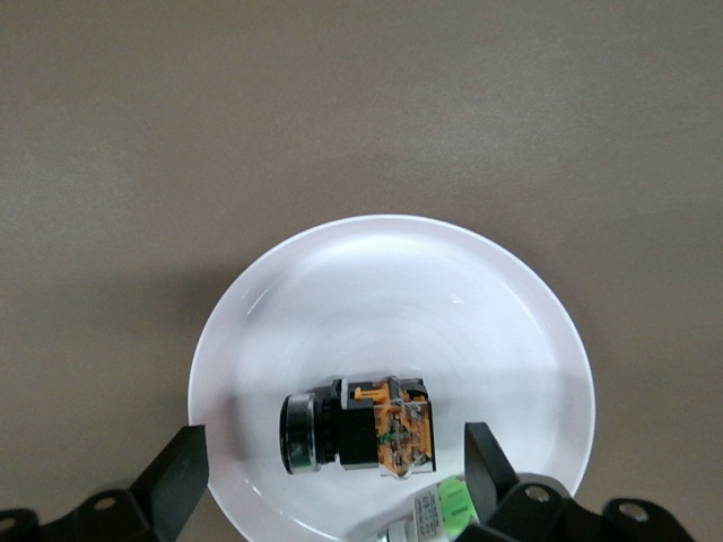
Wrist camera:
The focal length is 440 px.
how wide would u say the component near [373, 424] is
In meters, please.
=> 0.037 meters.
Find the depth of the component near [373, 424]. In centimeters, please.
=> 18.7 centimeters.
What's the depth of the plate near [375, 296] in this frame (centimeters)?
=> 20.6 centimeters.
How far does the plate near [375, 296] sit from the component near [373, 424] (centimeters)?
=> 5.7 centimeters.
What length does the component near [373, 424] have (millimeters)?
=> 65 millimeters.
